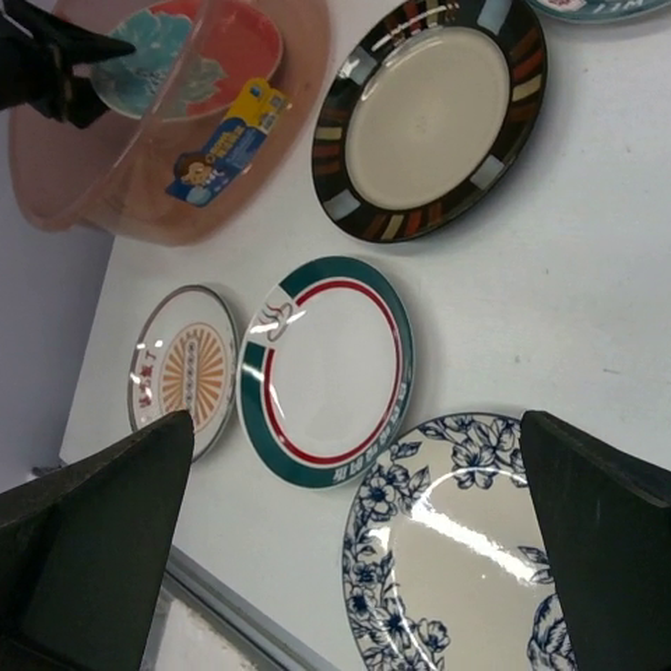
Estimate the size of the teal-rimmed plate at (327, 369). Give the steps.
Real size ≈ 19.4 cm
Opposite edges: (307, 486), (345, 257)
Size in the image = √((345 − 307)² + (486 − 257)²) = 232 px
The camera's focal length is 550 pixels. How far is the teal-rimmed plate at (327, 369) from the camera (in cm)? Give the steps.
Depth = focal length × real size / size in the image = 550 × 19.4 / 232 = 46.0 cm
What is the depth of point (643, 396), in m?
0.325
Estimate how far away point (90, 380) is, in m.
0.754
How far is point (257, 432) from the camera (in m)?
0.501
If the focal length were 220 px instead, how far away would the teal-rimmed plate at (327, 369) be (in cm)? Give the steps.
Depth = focal length × real size / size in the image = 220 × 19.4 / 232 = 18.4 cm
